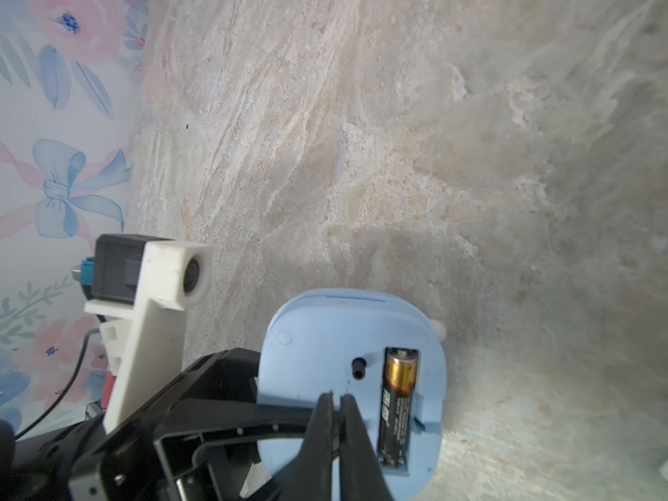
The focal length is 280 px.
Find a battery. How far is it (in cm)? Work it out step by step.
Location: (401, 359)
Edge pixels: (390, 466), (402, 348)
Apparent size = √((402 − 390)² + (466 − 348)²) = 119 px
True size ≈ 5.0 cm
Distance = focal length × true size ÷ apparent size = 280 × 5.0 ÷ 119 = 11.8 cm
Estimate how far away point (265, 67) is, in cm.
28.0
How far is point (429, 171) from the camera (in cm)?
17.7
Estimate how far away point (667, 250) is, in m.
0.118
